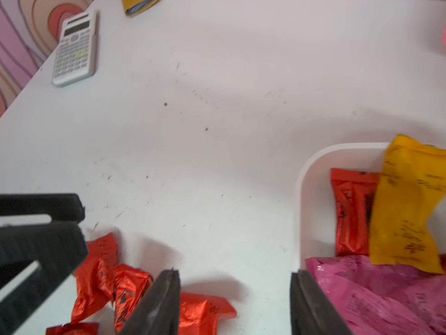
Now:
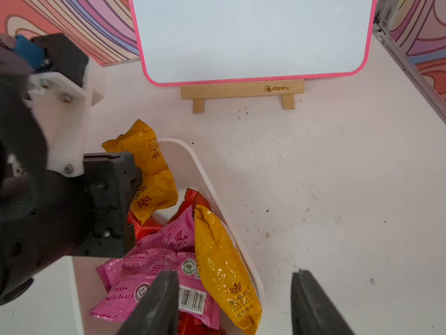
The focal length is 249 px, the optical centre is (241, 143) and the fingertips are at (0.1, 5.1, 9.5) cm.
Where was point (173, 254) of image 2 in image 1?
out of view
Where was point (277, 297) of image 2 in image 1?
out of view
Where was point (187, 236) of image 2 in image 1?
out of view
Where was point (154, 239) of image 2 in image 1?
[395, 287]
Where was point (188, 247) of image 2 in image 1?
out of view
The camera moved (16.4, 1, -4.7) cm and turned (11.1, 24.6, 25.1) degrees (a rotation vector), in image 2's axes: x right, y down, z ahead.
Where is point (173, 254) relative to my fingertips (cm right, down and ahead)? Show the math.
Same point in image 1: out of view, so can't triangulate
Estimated depth ≈ 25.6 cm
Right of the camera ≈ -6.9 cm
Down from the camera ≈ 10.6 cm
Offset = (right, down, depth) - fingertips = (-6.9, 10.6, 25.6) - (0.1, 5.1, 9.5) = (-7.0, 5.5, 16.1) cm
Between the fingers? no
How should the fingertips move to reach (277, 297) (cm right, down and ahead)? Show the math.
Same point in image 1: out of view, so can't triangulate
Estimated depth ≈ 28.6 cm
Right of the camera ≈ 4.3 cm
Down from the camera ≈ 16.5 cm
Offset = (right, down, depth) - fingertips = (4.3, 16.5, 28.6) - (0.1, 5.1, 9.5) = (4.2, 11.4, 19.1) cm
Between the fingers? no
